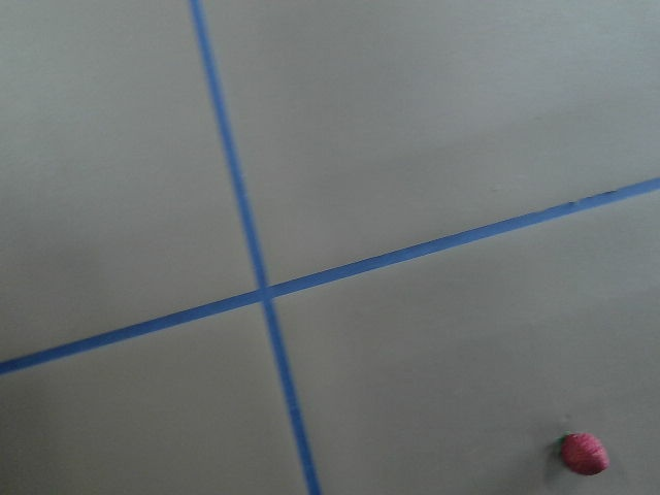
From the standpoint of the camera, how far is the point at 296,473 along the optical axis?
1.226ft

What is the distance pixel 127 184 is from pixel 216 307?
12.7cm

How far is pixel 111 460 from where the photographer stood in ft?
1.227

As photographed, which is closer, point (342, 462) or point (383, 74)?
point (342, 462)

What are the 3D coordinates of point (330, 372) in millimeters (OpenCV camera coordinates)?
(0, 97, 382)

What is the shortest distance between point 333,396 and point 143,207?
8.56 inches

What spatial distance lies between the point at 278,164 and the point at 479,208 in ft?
0.556

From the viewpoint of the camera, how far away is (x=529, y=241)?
1.290 feet

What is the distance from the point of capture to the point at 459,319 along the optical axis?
0.386m

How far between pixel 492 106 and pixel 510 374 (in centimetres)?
22.2

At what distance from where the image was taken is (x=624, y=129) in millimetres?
404

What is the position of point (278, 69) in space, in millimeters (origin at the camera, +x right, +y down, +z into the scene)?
(-44, -154, 408)

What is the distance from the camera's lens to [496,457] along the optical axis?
0.376 metres

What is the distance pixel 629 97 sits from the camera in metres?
0.406

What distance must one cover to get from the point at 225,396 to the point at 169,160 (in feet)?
0.651

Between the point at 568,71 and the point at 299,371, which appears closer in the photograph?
the point at 299,371

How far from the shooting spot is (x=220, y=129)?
40.3cm

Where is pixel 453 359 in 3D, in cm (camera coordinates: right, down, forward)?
(9.8, 8.7, 38.3)

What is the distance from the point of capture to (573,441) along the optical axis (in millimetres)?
365

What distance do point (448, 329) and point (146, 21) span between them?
0.365m
